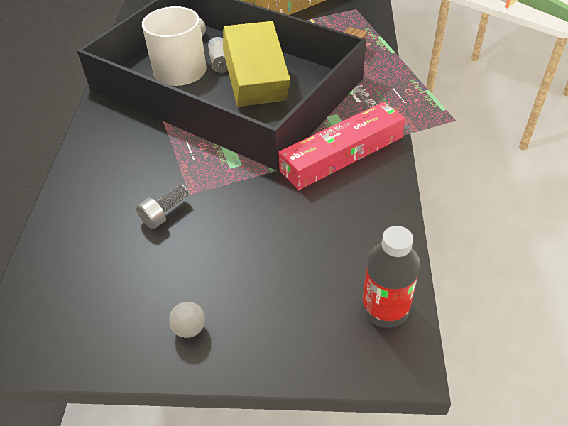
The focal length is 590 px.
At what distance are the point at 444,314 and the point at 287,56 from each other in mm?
897

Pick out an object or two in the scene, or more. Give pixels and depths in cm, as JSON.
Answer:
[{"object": "battery", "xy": [217, 55], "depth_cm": 98.7}, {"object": "mug", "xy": [175, 50], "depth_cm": 93.8}, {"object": "box", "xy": [341, 145], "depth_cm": 82.3}]

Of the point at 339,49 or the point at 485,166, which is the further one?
the point at 485,166

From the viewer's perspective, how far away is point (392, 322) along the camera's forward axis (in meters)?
0.663

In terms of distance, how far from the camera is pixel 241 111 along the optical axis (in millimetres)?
937

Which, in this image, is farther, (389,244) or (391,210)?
(391,210)

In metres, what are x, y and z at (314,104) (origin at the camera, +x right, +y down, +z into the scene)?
(0.045, -0.160, 0.865)

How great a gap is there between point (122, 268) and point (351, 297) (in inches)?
11.31

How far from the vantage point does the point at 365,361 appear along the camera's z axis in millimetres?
644

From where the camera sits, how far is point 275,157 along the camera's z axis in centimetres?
83.0

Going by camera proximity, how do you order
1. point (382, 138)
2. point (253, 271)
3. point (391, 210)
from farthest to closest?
point (382, 138) > point (391, 210) > point (253, 271)

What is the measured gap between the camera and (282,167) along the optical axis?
32.74 inches

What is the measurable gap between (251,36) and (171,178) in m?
0.268

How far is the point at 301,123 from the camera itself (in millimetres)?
853

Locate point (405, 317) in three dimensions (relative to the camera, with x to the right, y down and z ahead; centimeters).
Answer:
(13.7, 11.8, 66.8)

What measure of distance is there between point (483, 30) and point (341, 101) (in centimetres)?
158.4

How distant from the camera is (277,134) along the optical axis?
0.802m

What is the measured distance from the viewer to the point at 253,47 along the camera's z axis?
0.919m
